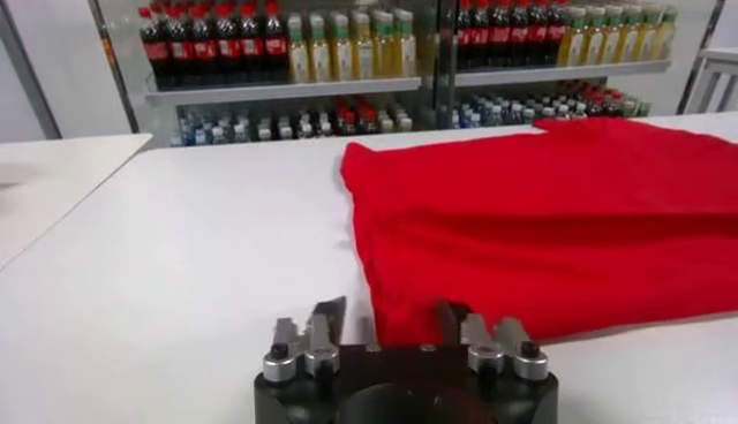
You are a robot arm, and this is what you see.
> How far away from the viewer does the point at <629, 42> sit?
Close to 140 cm.
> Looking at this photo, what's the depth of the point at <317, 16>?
That's 123 cm.
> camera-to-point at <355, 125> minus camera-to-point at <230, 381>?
116 cm.
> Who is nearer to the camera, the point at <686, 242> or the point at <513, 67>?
The point at <686, 242> is closer.
